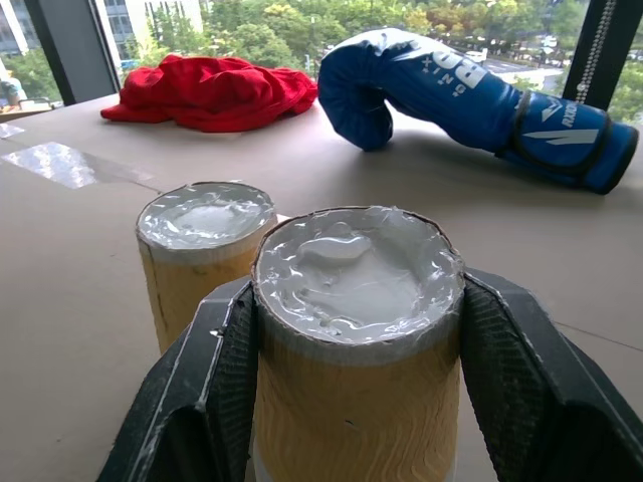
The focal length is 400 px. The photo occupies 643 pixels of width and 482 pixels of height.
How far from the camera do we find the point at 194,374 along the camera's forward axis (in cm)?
6.3

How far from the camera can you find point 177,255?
0.126m

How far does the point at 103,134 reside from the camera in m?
0.487

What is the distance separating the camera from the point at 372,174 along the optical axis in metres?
0.359

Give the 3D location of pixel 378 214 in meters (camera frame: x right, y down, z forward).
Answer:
(0.018, -0.008, 0.113)

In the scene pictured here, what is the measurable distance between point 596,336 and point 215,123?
0.421 m

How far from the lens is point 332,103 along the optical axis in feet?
1.207

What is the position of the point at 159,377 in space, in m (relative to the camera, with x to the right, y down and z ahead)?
(-0.026, 0.022, 0.065)

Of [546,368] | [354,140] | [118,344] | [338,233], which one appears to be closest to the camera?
[546,368]

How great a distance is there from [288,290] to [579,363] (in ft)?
0.187

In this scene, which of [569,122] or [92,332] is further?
[569,122]

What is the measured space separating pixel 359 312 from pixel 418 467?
0.042m

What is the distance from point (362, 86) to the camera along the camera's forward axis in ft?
1.165

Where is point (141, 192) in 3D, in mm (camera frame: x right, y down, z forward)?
(-151, -44, 340)

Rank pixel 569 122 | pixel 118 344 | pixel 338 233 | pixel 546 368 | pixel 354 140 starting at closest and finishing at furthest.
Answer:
pixel 546 368
pixel 338 233
pixel 118 344
pixel 569 122
pixel 354 140

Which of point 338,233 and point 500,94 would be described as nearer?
point 338,233

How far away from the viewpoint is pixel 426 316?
83mm

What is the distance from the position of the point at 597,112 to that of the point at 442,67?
128 mm

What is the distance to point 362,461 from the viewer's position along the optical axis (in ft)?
0.294

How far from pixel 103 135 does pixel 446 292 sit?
0.511m

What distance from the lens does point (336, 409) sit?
0.084 metres

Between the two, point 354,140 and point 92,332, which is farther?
point 354,140

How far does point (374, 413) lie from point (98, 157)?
43.3cm
